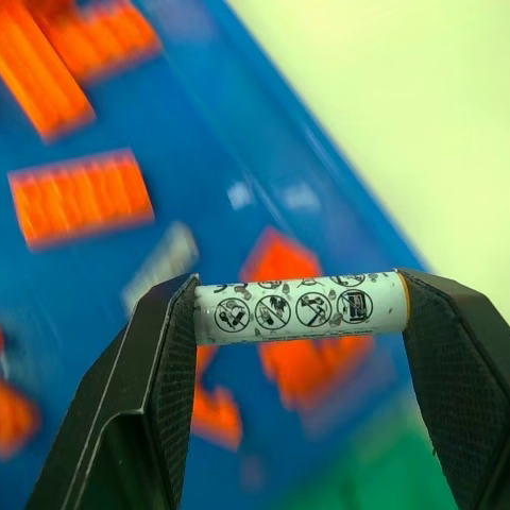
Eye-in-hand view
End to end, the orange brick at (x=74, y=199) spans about 6 cm.
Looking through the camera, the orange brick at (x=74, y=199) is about 20 cm away.
